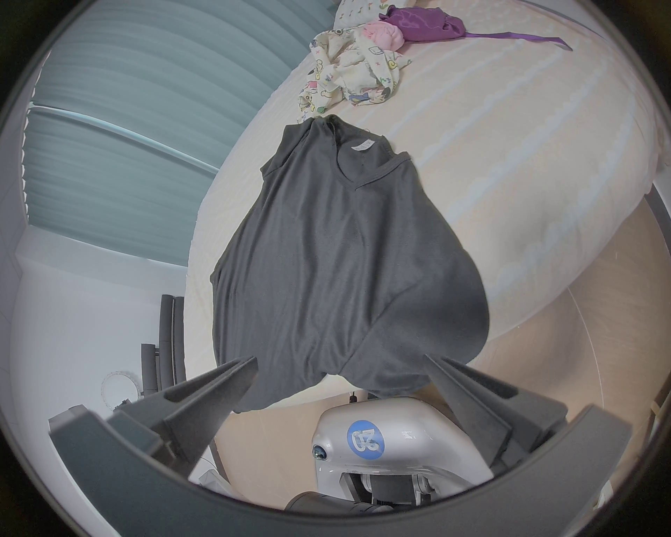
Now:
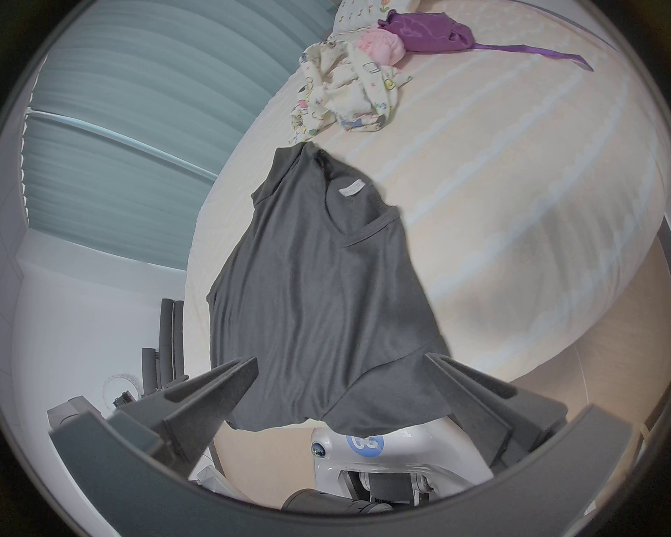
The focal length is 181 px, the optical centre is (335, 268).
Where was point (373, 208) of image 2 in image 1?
[384, 154]
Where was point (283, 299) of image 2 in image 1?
[295, 254]
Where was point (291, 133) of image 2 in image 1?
[299, 113]
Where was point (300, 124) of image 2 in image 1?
[308, 105]
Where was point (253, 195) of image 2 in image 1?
[262, 168]
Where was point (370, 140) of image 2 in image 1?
[377, 109]
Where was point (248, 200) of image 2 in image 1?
[255, 178]
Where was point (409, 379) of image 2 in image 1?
[437, 299]
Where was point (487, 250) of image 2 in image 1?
[491, 176]
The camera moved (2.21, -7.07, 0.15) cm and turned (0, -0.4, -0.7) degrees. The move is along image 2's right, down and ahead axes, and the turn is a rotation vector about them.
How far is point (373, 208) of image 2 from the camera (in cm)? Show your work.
Same point in image 1: (384, 154)
Lens distortion: too large to triangulate
Depth ~ 20.1 cm
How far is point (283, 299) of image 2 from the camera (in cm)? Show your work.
Same point in image 1: (295, 254)
Lens distortion: small
Without the rotation = (295, 254) rotated by (0, 0.4, 0.7) degrees = (296, 254)
Parallax in y = 254 - 299 = -45 px
Pixels from centre = 254 - 268 = -14 px
Depth = (focal length * move down - pixels from centre * move ahead) / parallax = (181 * (-7.07) - (-14) * 0.15) / (-45) = (-1279.67 - (-2.1)) / (-45) = -1277.57 / (-45) = 28.4 cm
